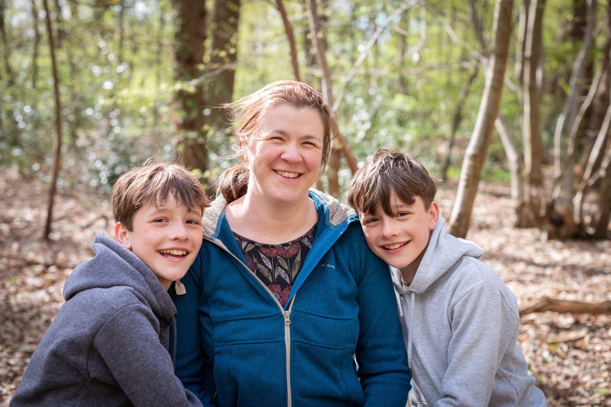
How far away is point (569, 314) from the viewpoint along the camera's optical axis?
14.6 ft

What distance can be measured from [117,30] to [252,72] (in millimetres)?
2841

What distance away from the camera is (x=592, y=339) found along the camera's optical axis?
4.04 m

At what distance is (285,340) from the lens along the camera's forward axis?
1827mm

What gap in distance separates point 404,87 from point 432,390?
406 inches

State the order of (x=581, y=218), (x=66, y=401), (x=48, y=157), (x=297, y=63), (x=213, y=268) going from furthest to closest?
(x=48, y=157)
(x=581, y=218)
(x=297, y=63)
(x=213, y=268)
(x=66, y=401)

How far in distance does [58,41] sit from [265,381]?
930 centimetres

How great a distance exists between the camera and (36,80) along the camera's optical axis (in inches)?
440

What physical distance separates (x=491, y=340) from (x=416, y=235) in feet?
1.73

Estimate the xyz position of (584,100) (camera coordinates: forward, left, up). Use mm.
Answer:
(8969, -5556, 2046)

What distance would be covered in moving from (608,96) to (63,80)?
10.6m

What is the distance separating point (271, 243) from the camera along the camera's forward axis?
203 centimetres

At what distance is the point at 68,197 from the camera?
9.46 m

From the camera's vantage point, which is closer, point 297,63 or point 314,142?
point 314,142

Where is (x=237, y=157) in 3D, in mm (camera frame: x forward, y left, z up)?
(2352, 354, 243)

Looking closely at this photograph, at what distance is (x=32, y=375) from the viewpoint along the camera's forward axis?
1490 millimetres

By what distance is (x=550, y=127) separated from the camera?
13.9 metres

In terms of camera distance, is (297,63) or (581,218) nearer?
(297,63)

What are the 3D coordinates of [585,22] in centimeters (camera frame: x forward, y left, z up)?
(1004, -624, 404)

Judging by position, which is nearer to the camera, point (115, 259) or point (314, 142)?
point (115, 259)

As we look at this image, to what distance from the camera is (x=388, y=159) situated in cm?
216

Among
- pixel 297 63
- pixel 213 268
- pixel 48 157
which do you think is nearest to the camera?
pixel 213 268

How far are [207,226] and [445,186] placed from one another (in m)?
10.5
